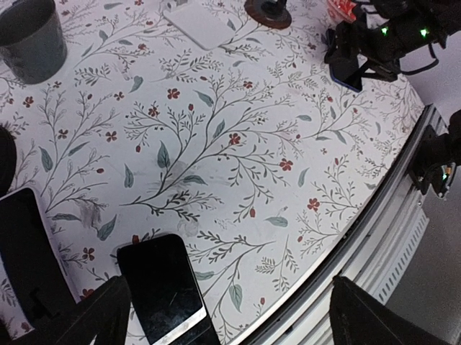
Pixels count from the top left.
Input: If you're looking at the dark mug in the image and want to look at the phone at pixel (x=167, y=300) next, which way do you shift your gaze, left or right?
[A] left [B] right
Output: B
Input: If crop_x is updated from the phone's center x to the dark mug's center x, does the crop move toward the right or left?
[A] left [B] right
Output: A
Input: If the picture were flipped upside down, would the dark mug be below the phone?
[A] no [B] yes
Output: B
Input: Which is safer from a crop that removes the top part of the photo, the dark mug or the phone?
[A] the phone [B] the dark mug
Output: A
